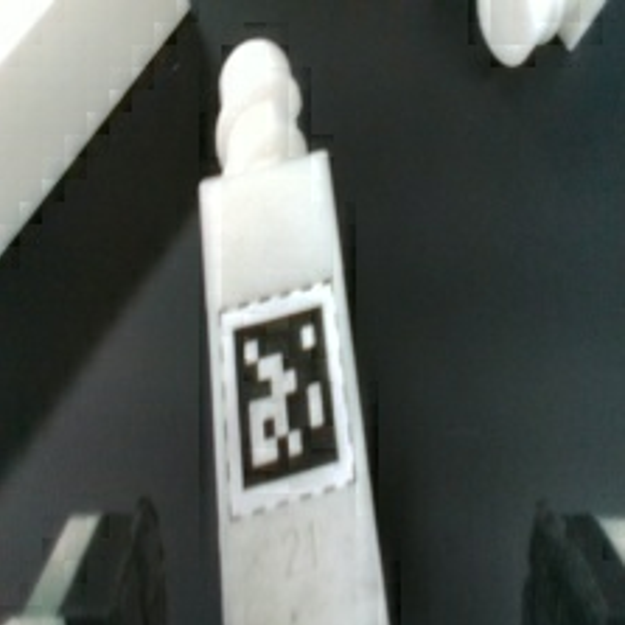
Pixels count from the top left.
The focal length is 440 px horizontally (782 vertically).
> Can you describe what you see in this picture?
A white leg-like piece with a threaded tip and a black-and-white square-patterned marker lies on a dark surface between my gripper fingers, with parts of other white pieces at the top corners.
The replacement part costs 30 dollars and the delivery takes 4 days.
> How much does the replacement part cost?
The replacement part costs 30 dollars.
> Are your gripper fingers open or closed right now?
Open.
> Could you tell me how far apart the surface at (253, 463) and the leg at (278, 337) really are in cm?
1.6
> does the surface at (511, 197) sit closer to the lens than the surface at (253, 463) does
no
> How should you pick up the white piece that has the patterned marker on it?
Grip its flat sides, avoiding the threaded tip.
